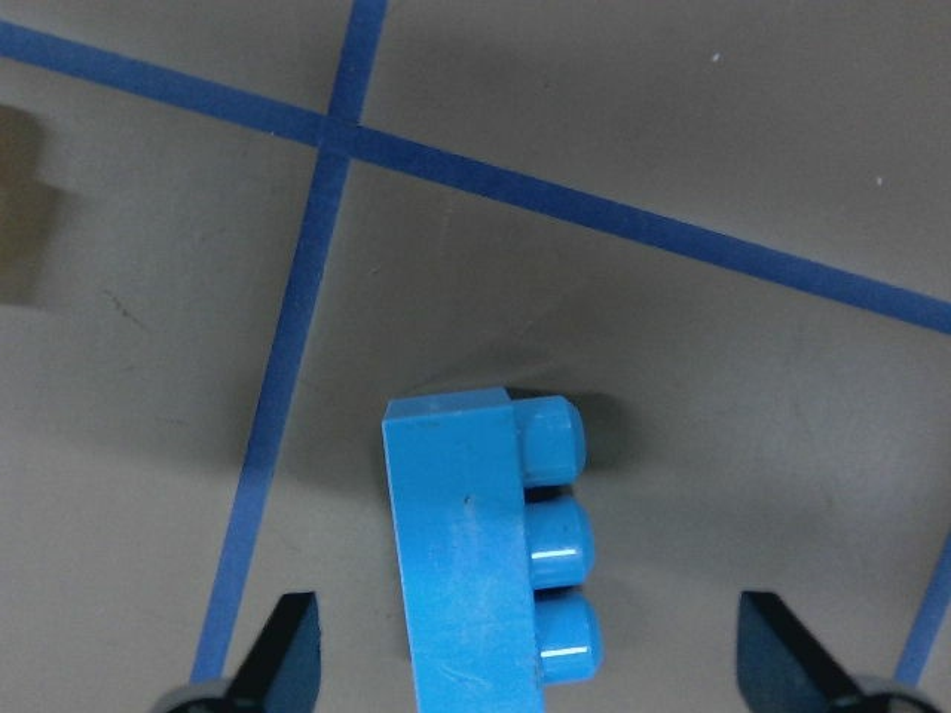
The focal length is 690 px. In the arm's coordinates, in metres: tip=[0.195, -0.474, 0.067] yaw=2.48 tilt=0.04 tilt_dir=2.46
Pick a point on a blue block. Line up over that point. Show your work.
Blue block: at (476, 565)
Going straight down, the gripper lands at: (518, 545)
Error right in the picture ~ -0.012 m
Error up in the picture ~ -0.006 m
Picture right, in the arm's axes = (cos(yaw), sin(yaw)) = (cos(2.48), sin(2.48)) = (-0.789, 0.614)
Picture up, in the arm's axes = (-sin(yaw), cos(yaw)) = (-0.614, -0.789)
Move = error right * picture right + error up * picture up = -0.012 * (-0.789, 0.614) + (-0.006) * (-0.614, -0.789) = (0.013, -0.003) m
Target = tip + move = (0.195, -0.474) + (0.013, -0.003) = (0.208, -0.477) m
Length of the move = sqrt(0.013**2 + (-0.003)**2) = 0.013 m
Lined up before moving (within 0.02 m)? 0.013 < 0.02, so yes
